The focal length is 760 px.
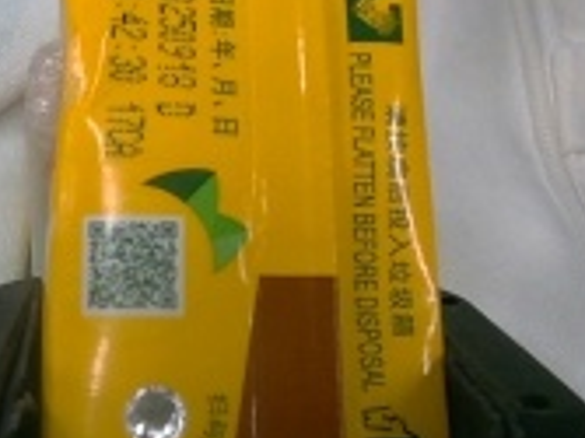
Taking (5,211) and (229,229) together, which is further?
(5,211)

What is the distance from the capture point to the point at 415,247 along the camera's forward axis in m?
0.084

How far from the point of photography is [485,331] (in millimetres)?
94

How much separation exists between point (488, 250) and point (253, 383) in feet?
0.273

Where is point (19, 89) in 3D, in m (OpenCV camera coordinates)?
(-0.055, -0.027, 0.149)

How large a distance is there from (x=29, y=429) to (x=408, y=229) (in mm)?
45

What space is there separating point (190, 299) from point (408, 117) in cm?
3.3

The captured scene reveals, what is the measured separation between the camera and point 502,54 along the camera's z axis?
0.178 m

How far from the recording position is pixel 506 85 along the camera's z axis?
0.575ft

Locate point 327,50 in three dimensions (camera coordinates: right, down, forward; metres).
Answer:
(0.004, -0.020, 0.098)

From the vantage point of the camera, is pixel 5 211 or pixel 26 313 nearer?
pixel 26 313

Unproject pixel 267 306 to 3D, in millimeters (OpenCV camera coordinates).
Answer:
(-3, 9, 79)

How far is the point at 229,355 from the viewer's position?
0.077 metres

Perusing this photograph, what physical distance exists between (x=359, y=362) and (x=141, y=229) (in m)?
0.026

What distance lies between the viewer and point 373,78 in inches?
3.69

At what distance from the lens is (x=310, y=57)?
9.8 centimetres

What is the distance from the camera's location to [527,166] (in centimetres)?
16.7

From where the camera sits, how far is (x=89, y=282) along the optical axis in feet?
0.241

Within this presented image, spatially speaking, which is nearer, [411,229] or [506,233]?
[411,229]

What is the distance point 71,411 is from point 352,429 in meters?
0.029
